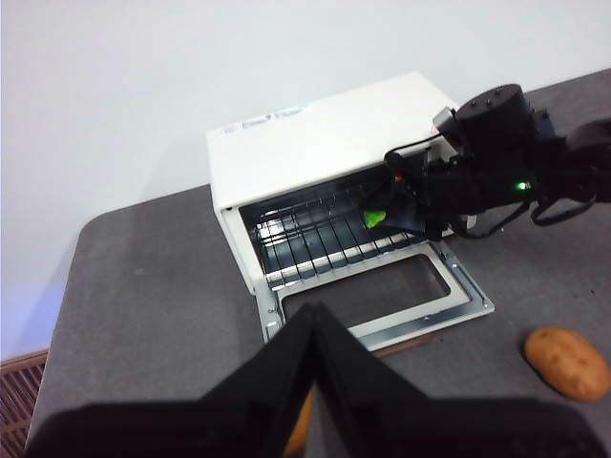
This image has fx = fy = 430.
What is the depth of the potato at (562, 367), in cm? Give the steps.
Physical size ≈ 6.4 cm
Edges: (548, 382), (589, 341)
Apparent size = √((589 - 548)² + (382 - 341)²) = 58 px
Distance = focal length × physical size / apparent size = 430 × 6.4 / 58 = 47.4 cm
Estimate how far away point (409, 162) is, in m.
0.542
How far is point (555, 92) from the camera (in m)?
0.970
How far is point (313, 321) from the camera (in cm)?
11.5
